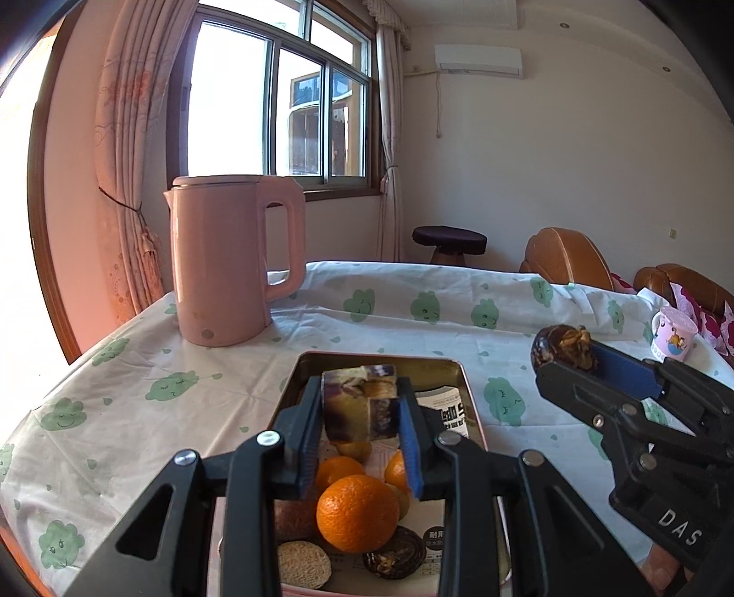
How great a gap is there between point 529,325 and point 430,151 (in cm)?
235.5

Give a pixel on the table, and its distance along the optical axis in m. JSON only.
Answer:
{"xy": [137, 366], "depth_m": 0.260}

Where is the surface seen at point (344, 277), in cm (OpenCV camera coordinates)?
(-2.2, -5.6, 42.6)

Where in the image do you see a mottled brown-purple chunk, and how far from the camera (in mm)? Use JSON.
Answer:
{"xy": [361, 407], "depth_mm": 100}

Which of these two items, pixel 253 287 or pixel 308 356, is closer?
pixel 308 356

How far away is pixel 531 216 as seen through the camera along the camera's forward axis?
1999 mm

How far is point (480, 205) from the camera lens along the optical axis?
7.157 ft

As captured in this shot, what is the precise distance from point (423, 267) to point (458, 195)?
2.185 metres

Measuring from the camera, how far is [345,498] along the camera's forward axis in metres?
0.114

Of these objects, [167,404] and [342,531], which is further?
[167,404]

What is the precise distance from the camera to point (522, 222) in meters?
2.063

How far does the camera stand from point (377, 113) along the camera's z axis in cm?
189.6

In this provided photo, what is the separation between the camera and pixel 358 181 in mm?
2043

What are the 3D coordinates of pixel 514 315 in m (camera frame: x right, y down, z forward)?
(0.236, 0.002, 0.381)

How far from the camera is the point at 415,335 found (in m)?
0.363

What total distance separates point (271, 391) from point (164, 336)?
7.89 inches

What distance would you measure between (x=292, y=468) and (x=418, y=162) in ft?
8.740

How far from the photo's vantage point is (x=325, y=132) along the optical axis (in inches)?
60.75

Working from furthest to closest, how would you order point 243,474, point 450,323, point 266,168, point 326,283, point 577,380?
point 266,168 → point 326,283 → point 450,323 → point 577,380 → point 243,474
